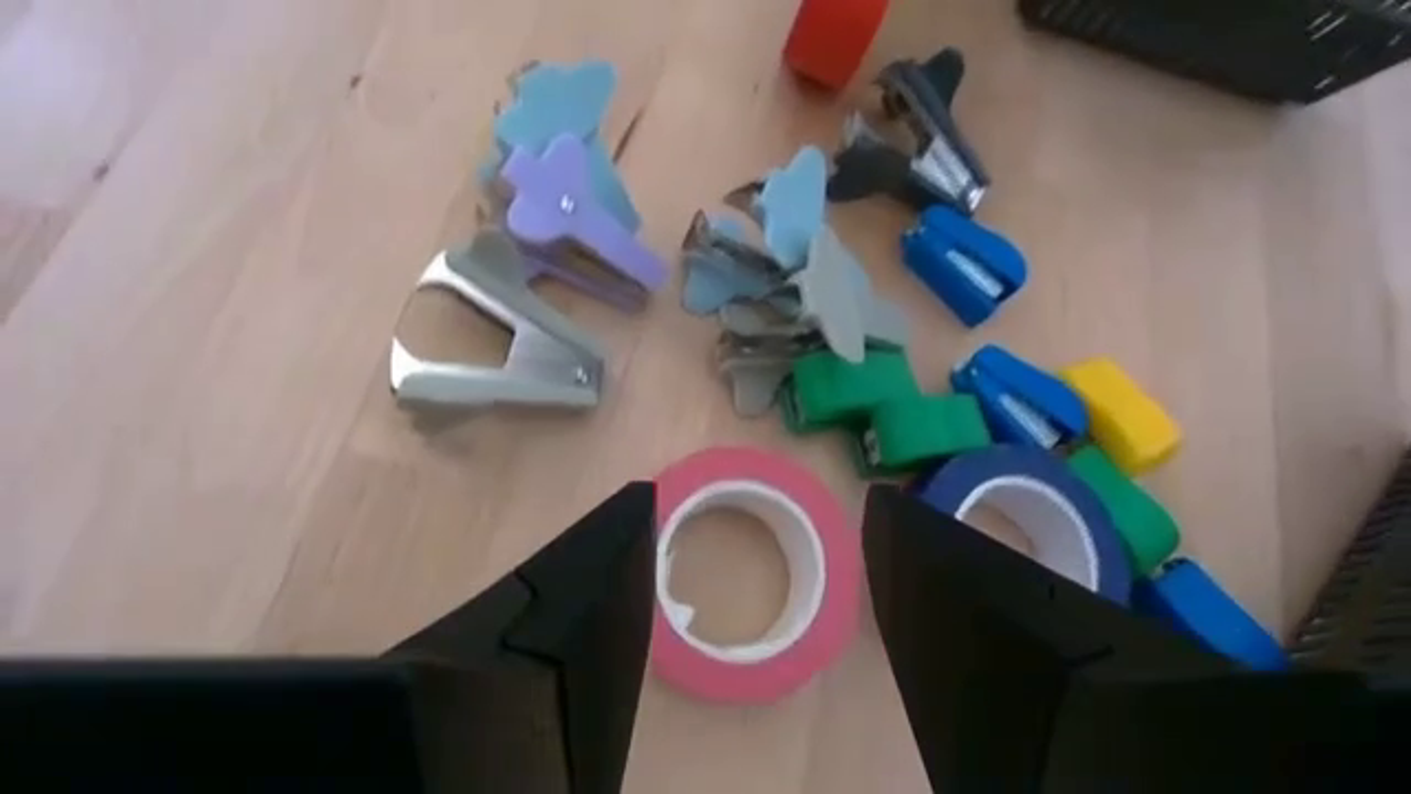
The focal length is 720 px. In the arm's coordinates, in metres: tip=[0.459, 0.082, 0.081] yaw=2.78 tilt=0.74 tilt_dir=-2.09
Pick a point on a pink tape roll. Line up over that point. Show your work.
Pink tape roll: pixel (746, 667)
Spot straight below the gripper: (694, 586)
Error right in the image ≈ 0.009 m
Error up in the image ≈ -0.020 m
Image right, in the arm's axes = (cos(yaw), sin(yaw)) = (cos(2.78), sin(2.78)) = (-0.935, 0.354)
Image up, in the arm's axes = (-sin(yaw), cos(yaw)) = (-0.354, -0.935)
Move = error right × image right + error up × image up = 0.009 × (-0.935, 0.354) + (-0.020) × (-0.354, -0.935) = (-0.001, 0.022) m
Target = tip + move = (0.459, 0.082) + (-0.001, 0.022) = (0.458, 0.104) m
Length of the move = √((-0.001)² + 0.022²) = 0.022 m
Lined up before the move (within 0.02 m)? 0.022 ≥ 0.02, so no
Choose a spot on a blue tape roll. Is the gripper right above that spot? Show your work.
Blue tape roll: pixel (1037, 512)
Spot straight below the gripper: (694, 586)
Error right in the image ≈ 0.095 m
Error up in the image ≈ 0.020 m
Image right, in the arm's axes = (cos(yaw), sin(yaw)) = (cos(2.78), sin(2.78)) = (-0.935, 0.354)
Image up, in the arm's axes = (-sin(yaw), cos(yaw)) = (-0.354, -0.935)
Move = error right × image right + error up × image up = 0.095 × (-0.935, 0.354) + 0.020 × (-0.354, -0.935) = (-0.096, 0.015) m
Target = tip + move = (0.459, 0.082) + (-0.096, 0.015) = (0.363, 0.097) m
Length of the move = √((-0.096)² + 0.015²) = 0.097 m
Lined up (within 0.02 m)? 0.097 ≥ 0.02, so no
